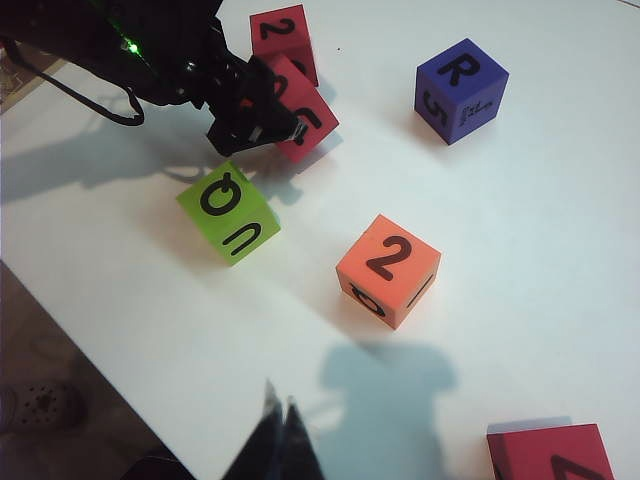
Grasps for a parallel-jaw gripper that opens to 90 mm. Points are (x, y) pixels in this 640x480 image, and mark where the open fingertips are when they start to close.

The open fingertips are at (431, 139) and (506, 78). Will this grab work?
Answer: Yes

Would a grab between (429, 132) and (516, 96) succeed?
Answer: Yes

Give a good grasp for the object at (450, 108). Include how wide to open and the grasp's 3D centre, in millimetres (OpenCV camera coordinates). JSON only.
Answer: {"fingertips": [[406, 94], [507, 110]], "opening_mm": 83, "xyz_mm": [109, -115, 384]}

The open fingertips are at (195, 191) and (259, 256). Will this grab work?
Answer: Yes

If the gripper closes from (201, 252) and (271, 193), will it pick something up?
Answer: Yes

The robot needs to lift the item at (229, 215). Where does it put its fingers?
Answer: [[194, 245], [269, 190]]

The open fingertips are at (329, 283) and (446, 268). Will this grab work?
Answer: Yes

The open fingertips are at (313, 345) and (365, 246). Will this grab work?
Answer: No

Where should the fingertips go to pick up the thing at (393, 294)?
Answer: [[330, 288], [444, 263]]

